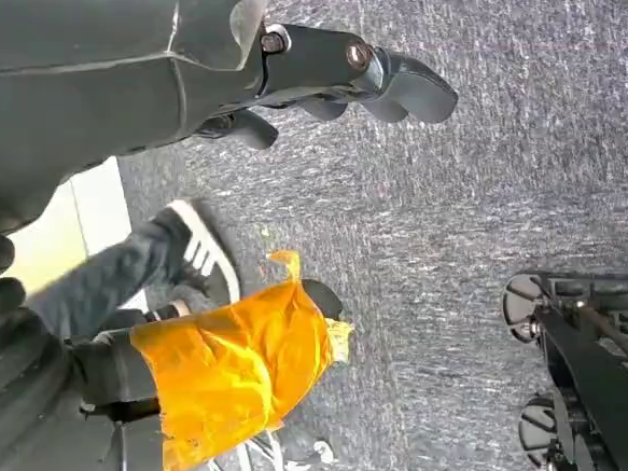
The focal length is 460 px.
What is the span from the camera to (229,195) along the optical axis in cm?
91.5

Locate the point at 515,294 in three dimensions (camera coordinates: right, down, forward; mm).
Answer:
(252, 74, 561)

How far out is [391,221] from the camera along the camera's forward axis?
674 mm

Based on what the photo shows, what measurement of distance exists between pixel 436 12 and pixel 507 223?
278mm

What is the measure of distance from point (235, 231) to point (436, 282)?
0.441m

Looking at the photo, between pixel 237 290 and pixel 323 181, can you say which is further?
pixel 237 290

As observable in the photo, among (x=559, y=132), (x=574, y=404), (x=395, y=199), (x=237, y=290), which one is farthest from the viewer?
(x=237, y=290)

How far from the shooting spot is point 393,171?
0.655 metres

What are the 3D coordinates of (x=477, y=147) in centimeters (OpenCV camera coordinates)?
(20.5, -11.0, 56.3)

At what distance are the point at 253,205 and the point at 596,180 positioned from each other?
1.882 ft

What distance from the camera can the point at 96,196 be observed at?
1.216 meters

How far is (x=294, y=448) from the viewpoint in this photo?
0.940m

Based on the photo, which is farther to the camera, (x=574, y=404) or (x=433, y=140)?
(x=433, y=140)

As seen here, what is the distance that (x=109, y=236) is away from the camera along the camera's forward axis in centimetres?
123.0

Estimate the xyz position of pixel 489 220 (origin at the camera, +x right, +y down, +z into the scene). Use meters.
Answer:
(0.223, -0.019, 0.572)

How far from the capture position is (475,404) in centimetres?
64.2

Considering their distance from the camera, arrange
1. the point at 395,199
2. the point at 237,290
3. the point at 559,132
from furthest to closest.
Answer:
the point at 237,290
the point at 395,199
the point at 559,132

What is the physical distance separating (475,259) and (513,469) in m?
0.302

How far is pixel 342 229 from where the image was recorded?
742mm

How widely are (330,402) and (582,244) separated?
20.81 inches

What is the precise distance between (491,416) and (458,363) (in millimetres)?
83

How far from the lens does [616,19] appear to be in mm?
443
